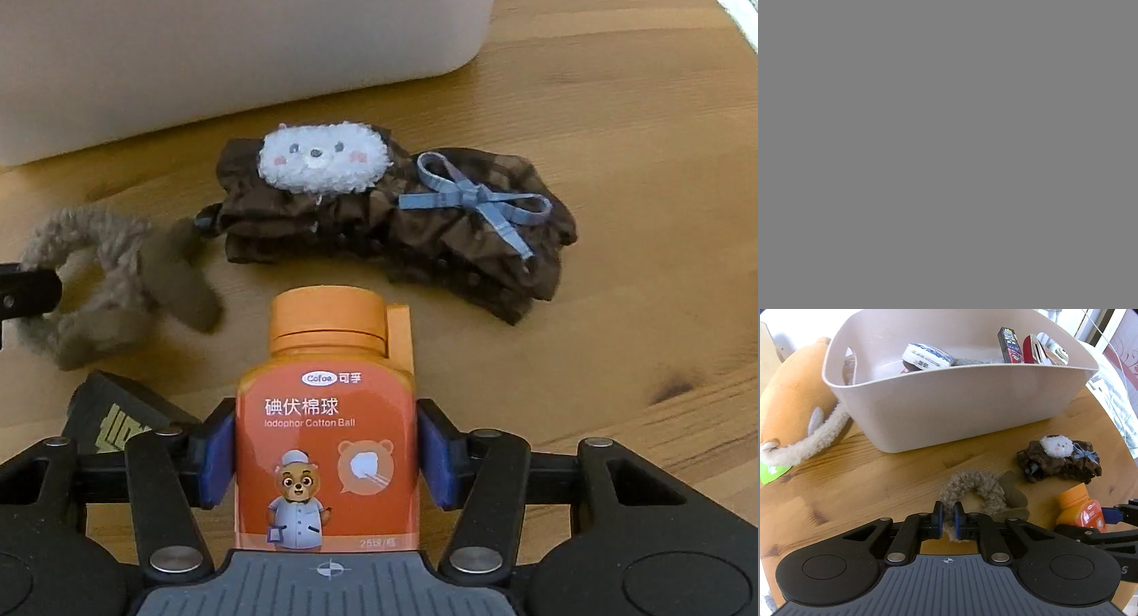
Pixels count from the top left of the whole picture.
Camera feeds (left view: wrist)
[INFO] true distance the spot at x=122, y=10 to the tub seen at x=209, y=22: 3 centimeters
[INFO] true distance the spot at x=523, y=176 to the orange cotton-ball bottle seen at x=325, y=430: 11 centimeters
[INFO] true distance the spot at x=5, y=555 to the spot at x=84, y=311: 15 centimeters
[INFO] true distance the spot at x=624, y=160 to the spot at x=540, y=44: 7 centimeters
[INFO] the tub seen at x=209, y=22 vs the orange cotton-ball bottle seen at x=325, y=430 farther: the tub
